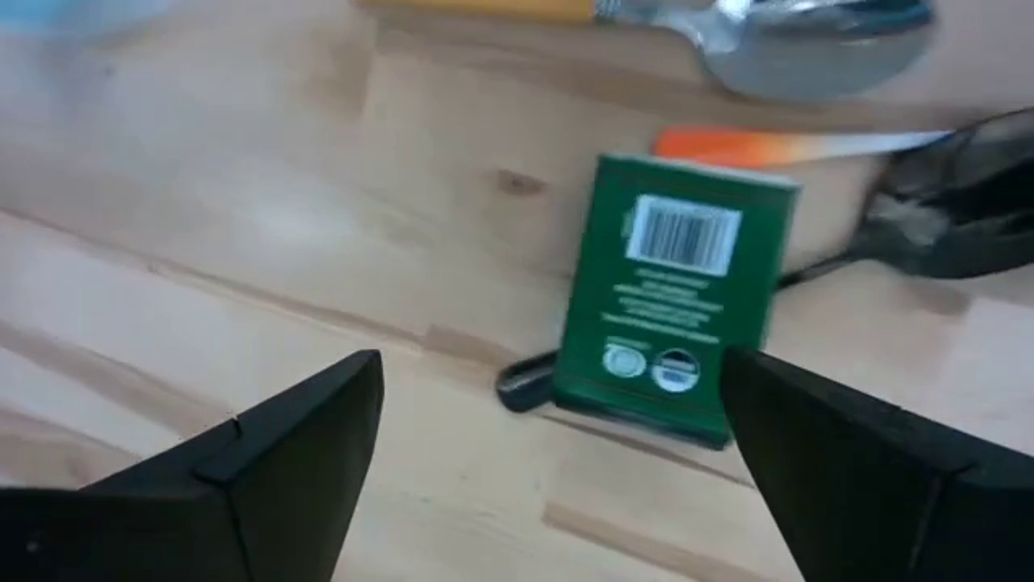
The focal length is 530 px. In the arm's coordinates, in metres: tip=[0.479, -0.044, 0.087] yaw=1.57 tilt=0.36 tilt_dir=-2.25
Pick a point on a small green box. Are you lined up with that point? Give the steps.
Small green box: pixel (671, 299)
Where the gripper would land: (601, 324)
Offset right in the image: about 0.020 m
Offset up in the image: about 0.008 m
Image right, in the arm's axes = (cos(yaw), sin(yaw)) = (cos(1.57), sin(1.57)) = (0.001, 1.000)
Image up, in the arm's axes = (-sin(yaw), cos(yaw)) = (-1.000, 0.001)
Move = offset right * image right + offset up * image up = 0.020 * (0.001, 1.000) + 0.008 * (-1.000, 0.001) = (-0.008, 0.020) m
Goal = tip + move = (0.479, -0.044) + (-0.008, 0.020) = (0.471, -0.024) m
Length of the move = sqrt((-0.008)^2 + 0.020^2) = 0.022 m
Lined up (within 0.02 m)? 0.022 >= 0.02, so no
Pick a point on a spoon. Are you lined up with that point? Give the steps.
Spoon: pixel (816, 39)
Where the gripper would land: (601, 324)
Offset right in the image: about 0.058 m
Offset up in the image: about 0.084 m
Image right, in the arm's axes = (cos(yaw), sin(yaw)) = (cos(1.57), sin(1.57)) = (0.001, 1.000)
Image up, in the arm's axes = (-sin(yaw), cos(yaw)) = (-1.000, 0.001)
Move = offset right * image right + offset up * image up = 0.058 * (0.001, 1.000) + 0.084 * (-1.000, 0.001) = (-0.084, 0.058) m
Goal = tip + move = (0.479, -0.044) + (-0.084, 0.058) = (0.395, 0.014) m
Length of the move = sqrt((-0.084)^2 + 0.058^2) = 0.102 m
Lined up (within 0.02 m)? 0.102 >= 0.02, so no
